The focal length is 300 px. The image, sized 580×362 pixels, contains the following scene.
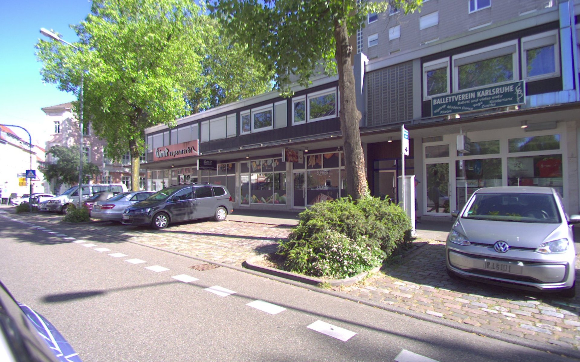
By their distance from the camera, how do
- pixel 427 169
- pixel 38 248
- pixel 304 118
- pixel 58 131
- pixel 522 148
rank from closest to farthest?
pixel 38 248 < pixel 522 148 < pixel 427 169 < pixel 304 118 < pixel 58 131

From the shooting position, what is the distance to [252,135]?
19.6 metres

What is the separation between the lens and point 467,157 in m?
11.6

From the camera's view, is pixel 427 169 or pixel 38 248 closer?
pixel 38 248

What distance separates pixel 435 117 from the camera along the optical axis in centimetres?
1236

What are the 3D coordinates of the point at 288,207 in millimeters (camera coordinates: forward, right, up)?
(17408, 154, -1562)

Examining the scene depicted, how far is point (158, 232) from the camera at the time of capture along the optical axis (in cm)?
1108

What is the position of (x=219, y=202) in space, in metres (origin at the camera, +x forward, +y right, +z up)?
(13.80, -3.04, -0.99)

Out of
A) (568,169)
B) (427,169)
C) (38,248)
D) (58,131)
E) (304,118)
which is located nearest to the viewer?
(38,248)

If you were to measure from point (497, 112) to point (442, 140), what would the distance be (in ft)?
9.77

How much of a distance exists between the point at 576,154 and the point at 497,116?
3.00 meters

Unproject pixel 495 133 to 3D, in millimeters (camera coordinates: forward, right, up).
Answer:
(11045, 7714, 1662)

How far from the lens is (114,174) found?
43.6 meters

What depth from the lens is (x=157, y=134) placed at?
28.2m

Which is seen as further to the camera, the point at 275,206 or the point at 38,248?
the point at 275,206

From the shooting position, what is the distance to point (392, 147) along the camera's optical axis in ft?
46.6

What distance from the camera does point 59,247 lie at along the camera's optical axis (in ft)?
27.3

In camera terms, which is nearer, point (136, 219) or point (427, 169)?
point (136, 219)

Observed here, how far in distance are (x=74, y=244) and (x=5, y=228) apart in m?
6.94

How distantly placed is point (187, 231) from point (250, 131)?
32.7 ft

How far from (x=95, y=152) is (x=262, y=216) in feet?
121

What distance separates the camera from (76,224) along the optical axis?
13676mm

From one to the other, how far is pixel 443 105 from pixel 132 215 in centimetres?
1184
